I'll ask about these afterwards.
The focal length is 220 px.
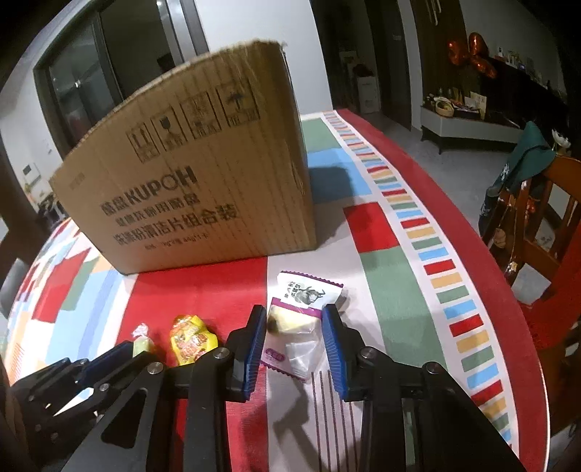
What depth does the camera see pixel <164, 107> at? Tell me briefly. Around 0.086 m.
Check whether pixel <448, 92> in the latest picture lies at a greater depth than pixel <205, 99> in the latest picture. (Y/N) Y
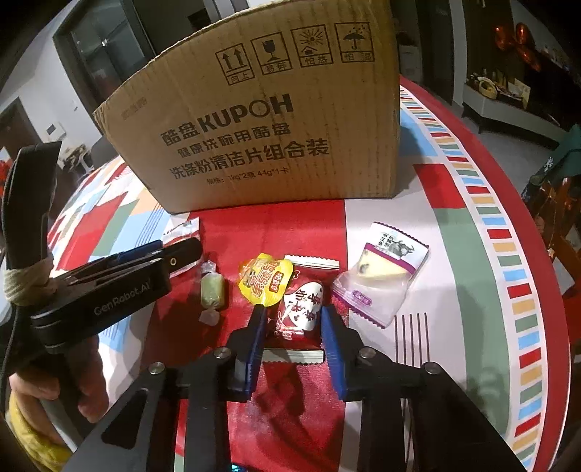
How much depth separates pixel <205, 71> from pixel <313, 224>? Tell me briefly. Around 0.079 m, I think.
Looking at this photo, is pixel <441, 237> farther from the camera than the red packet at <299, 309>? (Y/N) Y
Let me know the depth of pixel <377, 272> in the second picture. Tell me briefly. 0.126 m or so.
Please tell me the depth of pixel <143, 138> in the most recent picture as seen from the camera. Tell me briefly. 0.133 m or so.
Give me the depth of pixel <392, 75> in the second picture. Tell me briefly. About 0.082 m from the camera.
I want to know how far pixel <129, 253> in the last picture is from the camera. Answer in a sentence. The camera is 0.155 m from pixel <129, 253> in the last picture.
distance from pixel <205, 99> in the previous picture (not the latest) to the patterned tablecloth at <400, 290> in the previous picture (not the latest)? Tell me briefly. Best guess: 0.163 m.
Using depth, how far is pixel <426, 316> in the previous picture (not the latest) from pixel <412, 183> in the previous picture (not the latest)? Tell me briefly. 0.153 m
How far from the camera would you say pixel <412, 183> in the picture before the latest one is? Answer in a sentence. Pixel <412, 183> in the picture before the latest one sits about 0.211 m away.
